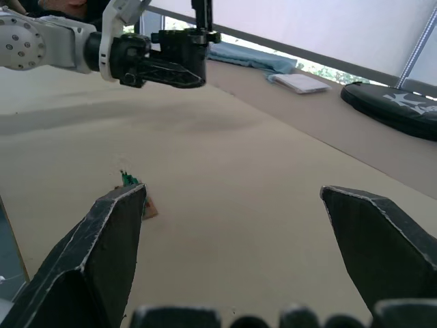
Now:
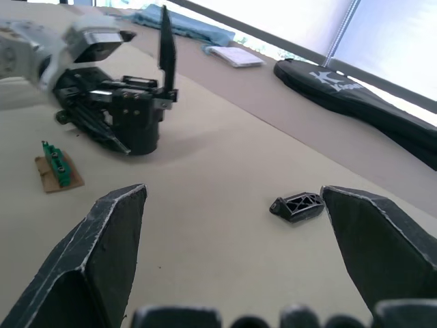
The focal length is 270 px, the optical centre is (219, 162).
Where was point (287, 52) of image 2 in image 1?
[356, 77]
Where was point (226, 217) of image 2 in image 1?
[305, 257]
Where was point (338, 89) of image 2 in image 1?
[421, 112]
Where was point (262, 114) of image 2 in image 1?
[333, 141]
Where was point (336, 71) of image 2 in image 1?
[413, 92]
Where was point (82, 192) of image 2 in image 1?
[157, 223]
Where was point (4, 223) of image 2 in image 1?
hidden
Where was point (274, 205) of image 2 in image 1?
hidden
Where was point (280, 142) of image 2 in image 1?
[357, 172]
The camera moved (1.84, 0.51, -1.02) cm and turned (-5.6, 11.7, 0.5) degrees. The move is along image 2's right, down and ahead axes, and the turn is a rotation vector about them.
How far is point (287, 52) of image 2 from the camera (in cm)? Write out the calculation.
In image 1: (356, 77)
Lens distortion: small
Corrected for the turn = (356, 77) rotated by (5.6, -11.7, -0.5) degrees = (295, 54)
Shift in x = 295 - 287 = 8 px, too small to triangulate
Depth by eye ≈ 93.2 cm
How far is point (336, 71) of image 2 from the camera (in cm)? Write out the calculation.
In image 1: (413, 92)
Lens distortion: small
Corrected for the turn = (413, 92) rotated by (5.6, -11.7, -0.5) degrees = (343, 71)
Shift in x = 343 - 336 = 7 px, too small to triangulate
Depth by eye ≈ 88.3 cm
